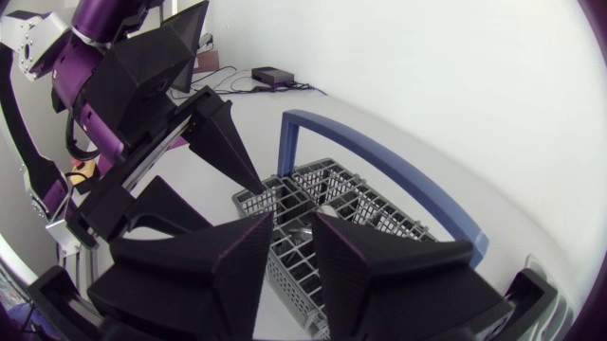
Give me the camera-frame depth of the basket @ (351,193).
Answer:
9.5 inches.
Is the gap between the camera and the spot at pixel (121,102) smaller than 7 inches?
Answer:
Yes.
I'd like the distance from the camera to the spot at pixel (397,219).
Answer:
8.4 inches.
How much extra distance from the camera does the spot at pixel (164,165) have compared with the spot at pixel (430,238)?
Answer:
10.8 inches.
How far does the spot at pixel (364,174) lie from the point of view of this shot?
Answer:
18.3 inches.
